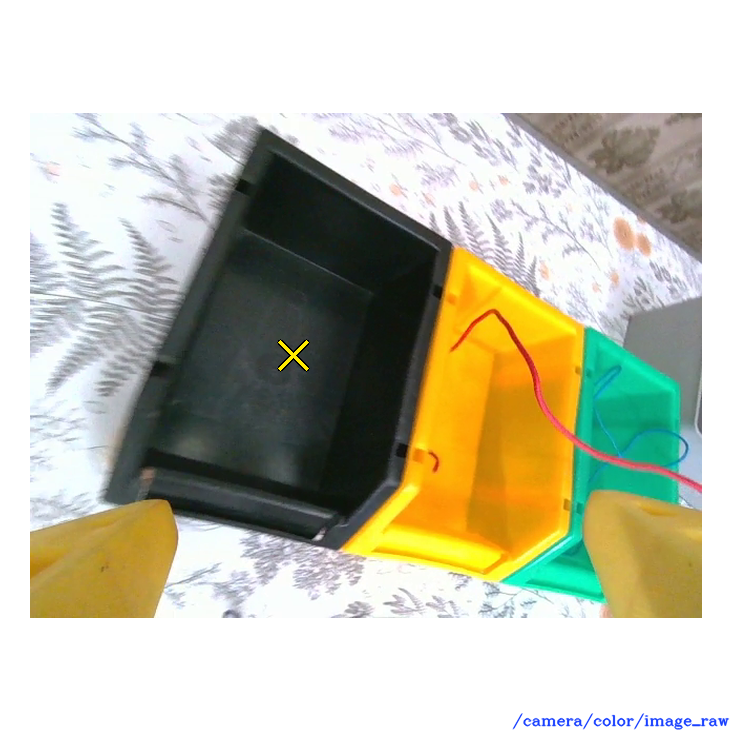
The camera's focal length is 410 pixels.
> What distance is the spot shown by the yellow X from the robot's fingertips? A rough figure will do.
0.18 m from the fingertips.
